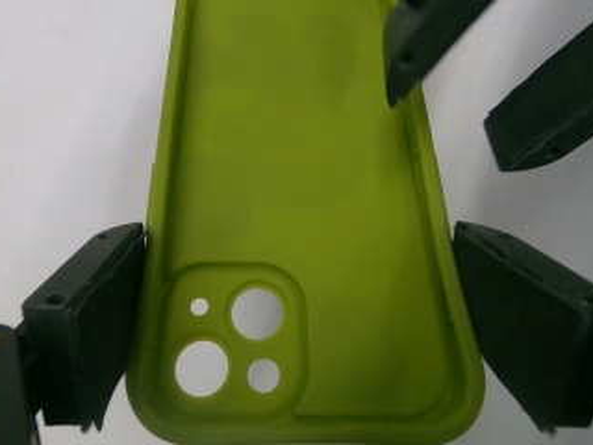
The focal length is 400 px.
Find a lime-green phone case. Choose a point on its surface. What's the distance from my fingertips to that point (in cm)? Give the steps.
Where the fingertips would meet: at (288, 249), depth ≈ 11.4 cm
Lime-green phone case: at (295, 214), depth ≈ 9.7 cm
Ahead = object depth − fingertip depth = 9.7 − 11.4 = -1.7 cm
Right of the fingertips ≈ 0.0 cm
Down from the fingertips ≈ -1.0 cm
Distance = √(ahead² + right² + down²) = √((-1.7)² + 0.0² + (-1.0)²) = 2.0 cm
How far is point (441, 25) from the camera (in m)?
0.083
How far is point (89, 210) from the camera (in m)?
0.221
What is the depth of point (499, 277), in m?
0.073
